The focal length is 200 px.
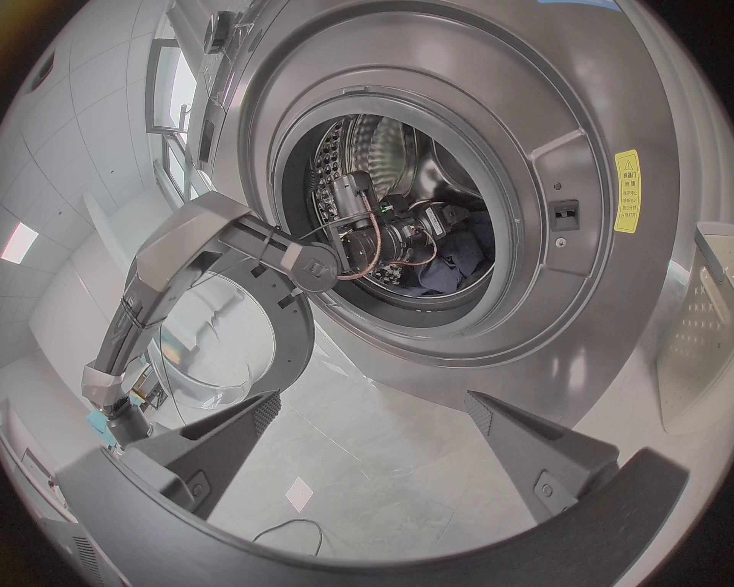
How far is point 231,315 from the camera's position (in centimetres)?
33.0

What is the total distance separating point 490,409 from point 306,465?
0.674 meters

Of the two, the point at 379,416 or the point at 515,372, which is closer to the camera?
the point at 515,372

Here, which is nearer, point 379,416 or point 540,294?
point 540,294

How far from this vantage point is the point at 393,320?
0.330 m

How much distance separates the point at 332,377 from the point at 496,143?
81.7 centimetres

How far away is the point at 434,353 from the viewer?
30.7 centimetres

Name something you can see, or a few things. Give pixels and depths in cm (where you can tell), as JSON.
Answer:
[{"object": "floor", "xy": [398, 474], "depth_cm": 36.7}, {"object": "washer", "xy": [596, 115]}, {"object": "drum", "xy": [382, 149], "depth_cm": 40.1}, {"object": "window", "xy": [180, 88]}, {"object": "white tiled wall", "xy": [61, 168]}, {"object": "thin cable", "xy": [302, 520]}]

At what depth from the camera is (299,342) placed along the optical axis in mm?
395

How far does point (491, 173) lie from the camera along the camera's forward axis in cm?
10.8

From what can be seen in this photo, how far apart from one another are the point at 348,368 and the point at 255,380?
1.365 ft

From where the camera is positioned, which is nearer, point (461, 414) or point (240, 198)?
point (240, 198)

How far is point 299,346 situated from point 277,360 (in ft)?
0.197

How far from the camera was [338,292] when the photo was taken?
35.7 cm

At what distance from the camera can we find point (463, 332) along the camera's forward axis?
237mm

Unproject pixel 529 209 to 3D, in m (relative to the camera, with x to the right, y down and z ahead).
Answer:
(0.115, -0.059, 0.109)

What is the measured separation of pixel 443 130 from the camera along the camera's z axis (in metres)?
0.105

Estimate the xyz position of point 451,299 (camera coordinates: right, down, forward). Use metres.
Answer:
(0.130, 0.009, 0.291)
